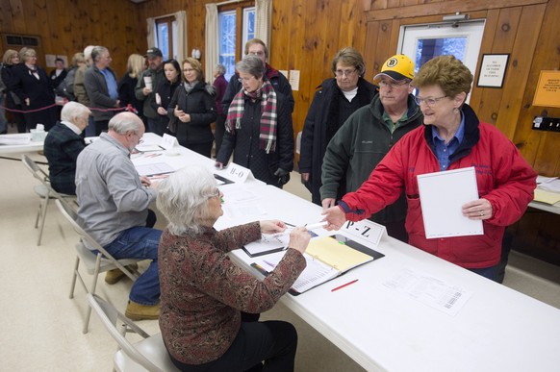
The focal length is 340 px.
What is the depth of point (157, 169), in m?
2.559
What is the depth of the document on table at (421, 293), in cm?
118.1
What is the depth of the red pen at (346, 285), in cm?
119.7
